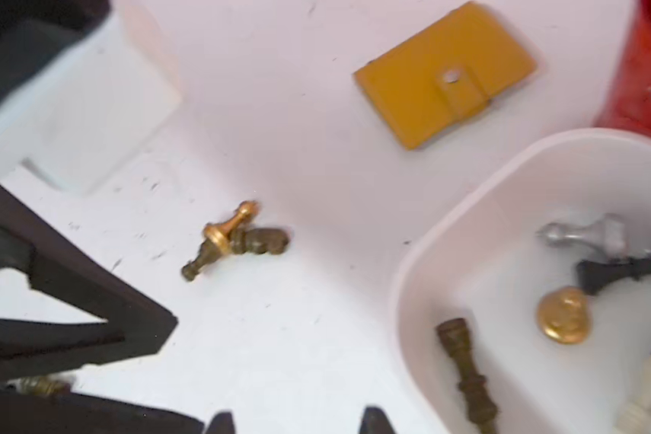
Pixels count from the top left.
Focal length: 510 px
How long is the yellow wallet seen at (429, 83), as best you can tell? About 0.108 m.
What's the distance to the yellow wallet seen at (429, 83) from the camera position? About 0.369 m.
